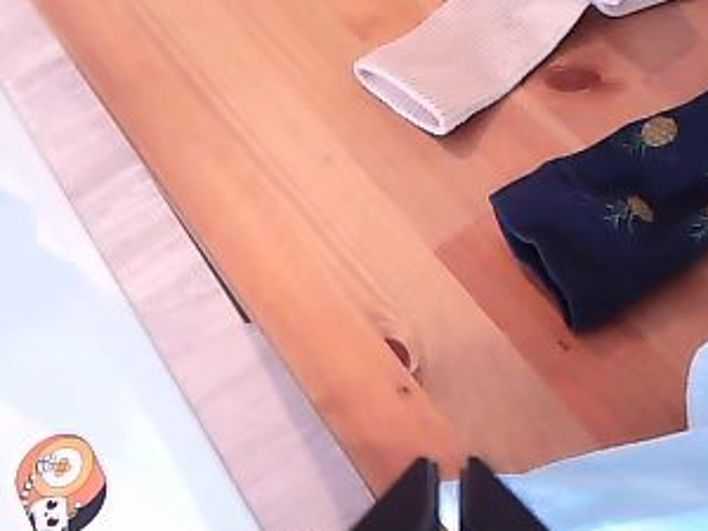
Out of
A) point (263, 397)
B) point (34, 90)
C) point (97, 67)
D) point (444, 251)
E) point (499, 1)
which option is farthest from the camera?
point (34, 90)

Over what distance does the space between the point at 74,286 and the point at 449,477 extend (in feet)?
1.381

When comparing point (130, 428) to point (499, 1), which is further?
point (499, 1)

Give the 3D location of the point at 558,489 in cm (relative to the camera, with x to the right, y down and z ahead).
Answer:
(7.2, 7.9, 37.2)

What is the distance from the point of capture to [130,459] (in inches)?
18.11

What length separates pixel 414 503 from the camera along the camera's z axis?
0.375 ft

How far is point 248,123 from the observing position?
0.567m

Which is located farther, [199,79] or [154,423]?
[199,79]

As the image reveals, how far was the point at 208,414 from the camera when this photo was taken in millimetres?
1311

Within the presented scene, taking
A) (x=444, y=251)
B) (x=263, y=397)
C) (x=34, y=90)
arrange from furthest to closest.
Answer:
(x=34, y=90), (x=263, y=397), (x=444, y=251)

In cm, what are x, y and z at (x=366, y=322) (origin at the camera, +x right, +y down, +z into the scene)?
(0.6, 2.6, 48.9)

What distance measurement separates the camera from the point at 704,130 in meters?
0.467

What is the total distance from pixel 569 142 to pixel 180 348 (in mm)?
927

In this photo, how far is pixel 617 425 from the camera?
17.21 inches

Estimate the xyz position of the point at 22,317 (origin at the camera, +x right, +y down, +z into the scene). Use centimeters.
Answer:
(-15.4, 2.4, 51.4)

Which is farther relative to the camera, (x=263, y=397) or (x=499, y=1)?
(x=263, y=397)

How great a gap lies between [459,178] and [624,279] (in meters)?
0.114

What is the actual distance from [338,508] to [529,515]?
44.98 inches

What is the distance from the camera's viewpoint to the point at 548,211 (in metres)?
0.447

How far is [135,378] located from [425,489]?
37.9 cm

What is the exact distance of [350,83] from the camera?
56.7 cm

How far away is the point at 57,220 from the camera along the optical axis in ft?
1.787

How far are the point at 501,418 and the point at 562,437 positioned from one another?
0.089 ft
